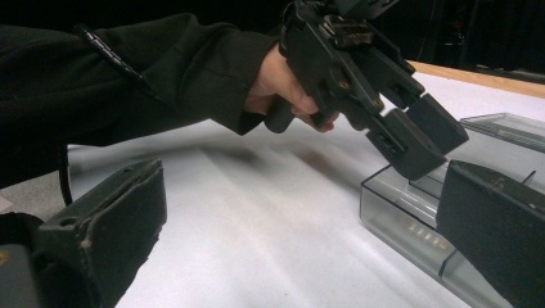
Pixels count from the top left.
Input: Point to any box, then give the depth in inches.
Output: (397, 212), 6.6 inches
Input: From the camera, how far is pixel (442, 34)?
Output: around 53.3 inches
